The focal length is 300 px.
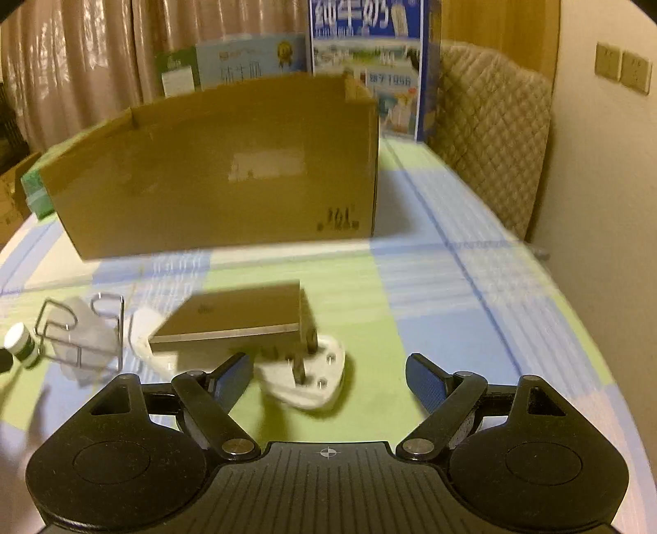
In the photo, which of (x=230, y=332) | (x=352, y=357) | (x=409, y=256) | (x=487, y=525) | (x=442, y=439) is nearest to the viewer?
(x=487, y=525)

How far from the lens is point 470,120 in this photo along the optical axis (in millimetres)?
540

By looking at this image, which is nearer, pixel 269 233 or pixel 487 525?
pixel 487 525

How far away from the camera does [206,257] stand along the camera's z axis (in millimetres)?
268

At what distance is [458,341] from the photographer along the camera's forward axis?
0.632 feet

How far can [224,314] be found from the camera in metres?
0.17

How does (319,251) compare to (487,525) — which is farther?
(319,251)

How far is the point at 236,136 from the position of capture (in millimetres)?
200

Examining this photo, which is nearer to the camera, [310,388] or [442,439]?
[442,439]

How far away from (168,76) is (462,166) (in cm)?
61.4

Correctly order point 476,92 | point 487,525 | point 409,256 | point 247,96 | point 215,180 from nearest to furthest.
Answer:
point 487,525 → point 215,180 → point 409,256 → point 247,96 → point 476,92

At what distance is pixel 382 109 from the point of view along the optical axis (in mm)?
467

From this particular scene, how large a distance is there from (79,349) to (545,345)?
33.3 cm

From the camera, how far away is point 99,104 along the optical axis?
1010 mm

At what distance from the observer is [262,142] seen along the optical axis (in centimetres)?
20.5

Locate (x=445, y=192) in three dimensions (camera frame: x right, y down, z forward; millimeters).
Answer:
(143, -113, 346)

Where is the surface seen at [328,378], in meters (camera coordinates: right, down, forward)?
(0.000, 0.050, 0.157)

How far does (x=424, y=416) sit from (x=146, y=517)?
0.15 m

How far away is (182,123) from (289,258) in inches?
5.66

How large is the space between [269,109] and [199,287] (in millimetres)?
151

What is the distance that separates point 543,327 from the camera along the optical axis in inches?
7.60

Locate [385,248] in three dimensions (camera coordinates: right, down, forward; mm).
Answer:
(51, -31, 268)

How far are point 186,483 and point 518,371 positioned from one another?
19.9 cm
